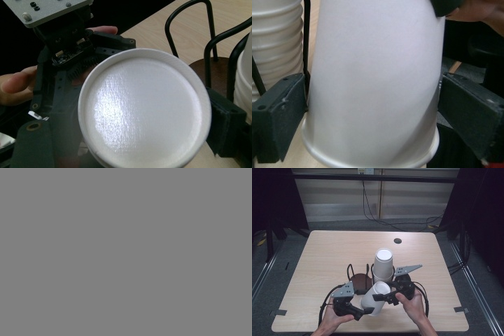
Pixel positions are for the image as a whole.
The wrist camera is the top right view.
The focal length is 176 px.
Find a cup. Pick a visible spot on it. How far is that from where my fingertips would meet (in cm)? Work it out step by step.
Where the fingertips would meet: pixel (370, 82), depth ≈ 11.4 cm
Cup: pixel (374, 74), depth ≈ 7.0 cm
Forward = object depth − fingertip depth = 7.0 − 11.4 = -4.4 cm
Right of the fingertips ≈ -0.2 cm
Down from the fingertips ≈ -0.6 cm
Total distance = √(forward² + right² + down²) = √((-4.4)² + (-0.2)² + (-0.6)²) = 4.4 cm
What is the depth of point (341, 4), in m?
0.078
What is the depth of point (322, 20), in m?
0.078
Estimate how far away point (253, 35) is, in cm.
13.4
